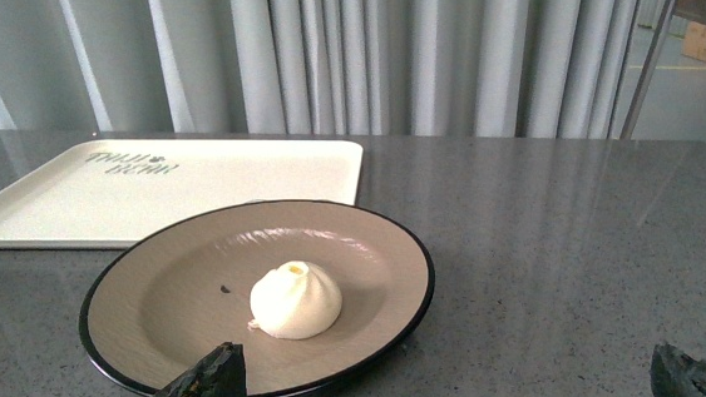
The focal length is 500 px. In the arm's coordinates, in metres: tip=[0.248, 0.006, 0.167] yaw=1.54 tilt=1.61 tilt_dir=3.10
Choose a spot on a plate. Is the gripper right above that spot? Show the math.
Plate: pixel (168, 299)
Spot straight below the gripper: below the picture
Error right in the picture ~ -0.166 m
Error up in the picture ~ 0.204 m
Picture right, in the arm's axes = (cos(yaw), sin(yaw)) = (cos(1.54), sin(1.54)) = (0.031, 1.000)
Picture up, in the arm's axes = (-sin(yaw), cos(yaw)) = (-1.000, 0.031)
Move = error right * picture right + error up * picture up = -0.166 * (0.031, 1.000) + 0.204 * (-1.000, 0.031) = (-0.209, -0.160) m
New position = tip + move = (0.248, 0.006) + (-0.209, -0.160) = (0.039, -0.154) m
Length of the move = sqrt((-0.209)**2 + (-0.160)**2) = 0.263 m
Lined up (within 0.02 m)? 0.263 >= 0.02, so no
